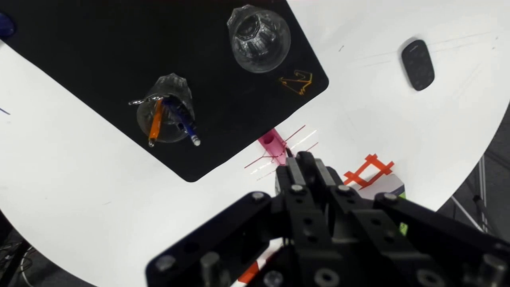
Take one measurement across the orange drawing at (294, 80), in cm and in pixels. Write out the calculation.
Actual size: about 4.0 cm
Edge pixels: (290, 89), (301, 70)
Size in pixels = sqrt((301 - 290)^2 + (89 - 70)^2) = 22 px
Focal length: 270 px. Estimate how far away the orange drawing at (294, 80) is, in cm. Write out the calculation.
Depth = focal length * actual size / size in pixels = 270 * 4.0 / 22 = 49.1 cm
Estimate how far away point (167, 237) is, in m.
0.701
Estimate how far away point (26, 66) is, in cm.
42.1
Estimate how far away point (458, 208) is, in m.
1.909
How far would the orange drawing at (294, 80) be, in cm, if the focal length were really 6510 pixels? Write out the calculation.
Depth = focal length * actual size / size in pixels = 6510 * 4.0 / 22 = 1183.6 cm
